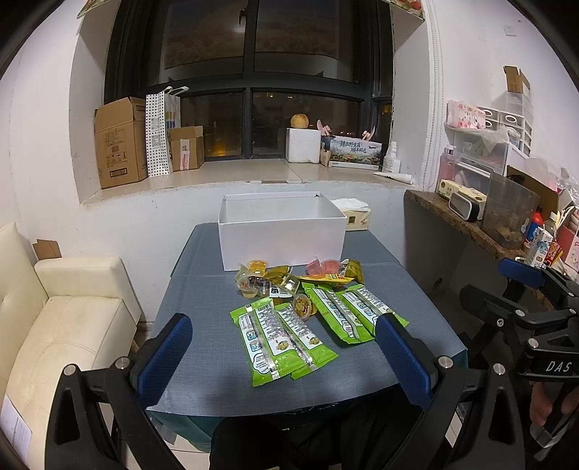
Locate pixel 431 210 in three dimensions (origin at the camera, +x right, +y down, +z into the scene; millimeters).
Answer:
(538, -146, 681)

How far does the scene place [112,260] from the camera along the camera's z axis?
695mm

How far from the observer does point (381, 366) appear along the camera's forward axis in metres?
0.292

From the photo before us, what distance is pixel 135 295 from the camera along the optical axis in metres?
0.852

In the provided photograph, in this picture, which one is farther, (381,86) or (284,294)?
(381,86)

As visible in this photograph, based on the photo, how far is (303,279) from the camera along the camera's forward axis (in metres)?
0.408

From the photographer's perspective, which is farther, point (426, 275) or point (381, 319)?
point (426, 275)

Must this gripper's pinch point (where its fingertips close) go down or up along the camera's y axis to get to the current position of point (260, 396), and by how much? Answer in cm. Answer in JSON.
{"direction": "down", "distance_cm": 16.3}

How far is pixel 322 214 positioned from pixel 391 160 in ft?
1.986

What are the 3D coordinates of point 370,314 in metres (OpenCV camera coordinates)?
(0.152, 0.115, 0.367)

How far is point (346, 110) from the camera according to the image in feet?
3.657

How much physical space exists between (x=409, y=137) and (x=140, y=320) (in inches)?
62.83

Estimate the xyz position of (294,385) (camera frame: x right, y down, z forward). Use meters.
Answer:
(0.013, 0.189, 0.272)

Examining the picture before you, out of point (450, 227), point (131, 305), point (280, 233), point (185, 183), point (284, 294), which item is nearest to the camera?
point (284, 294)

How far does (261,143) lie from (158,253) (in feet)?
2.657

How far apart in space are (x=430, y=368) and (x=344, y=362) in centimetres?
27.8

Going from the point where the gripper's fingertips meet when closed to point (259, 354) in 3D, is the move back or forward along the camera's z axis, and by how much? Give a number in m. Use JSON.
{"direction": "forward", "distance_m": 0.162}

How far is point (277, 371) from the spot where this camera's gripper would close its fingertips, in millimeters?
190

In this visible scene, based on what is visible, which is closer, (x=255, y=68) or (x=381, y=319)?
(x=381, y=319)

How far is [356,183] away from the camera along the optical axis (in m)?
0.776

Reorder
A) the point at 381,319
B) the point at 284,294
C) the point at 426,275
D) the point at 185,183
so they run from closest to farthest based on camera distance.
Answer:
the point at 381,319, the point at 284,294, the point at 185,183, the point at 426,275

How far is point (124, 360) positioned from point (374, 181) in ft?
3.076

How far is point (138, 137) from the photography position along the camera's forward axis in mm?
697

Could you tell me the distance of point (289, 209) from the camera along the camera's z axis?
0.655 m

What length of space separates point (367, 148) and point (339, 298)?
35.64 inches

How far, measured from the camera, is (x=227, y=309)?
0.393 m

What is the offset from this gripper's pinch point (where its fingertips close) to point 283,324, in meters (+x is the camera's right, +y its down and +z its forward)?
(-0.002, 0.086, 0.218)
